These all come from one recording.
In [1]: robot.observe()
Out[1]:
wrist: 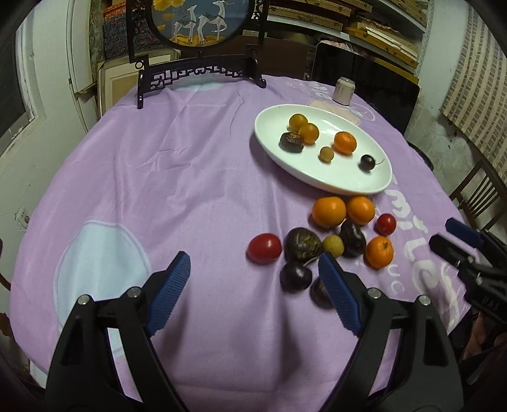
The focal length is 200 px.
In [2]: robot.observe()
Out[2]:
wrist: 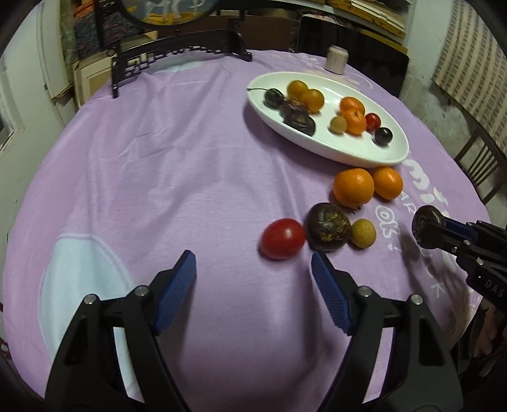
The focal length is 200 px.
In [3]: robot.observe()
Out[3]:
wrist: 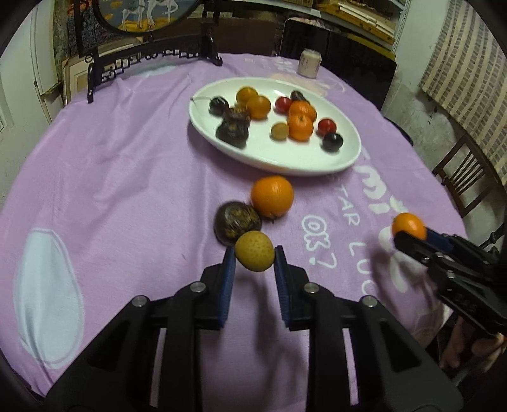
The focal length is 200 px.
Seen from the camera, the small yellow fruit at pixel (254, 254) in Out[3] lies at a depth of 4.2 inches.
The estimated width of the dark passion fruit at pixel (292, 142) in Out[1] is 1.6 inches.
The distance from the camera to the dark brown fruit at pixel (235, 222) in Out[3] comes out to 6.1 inches.
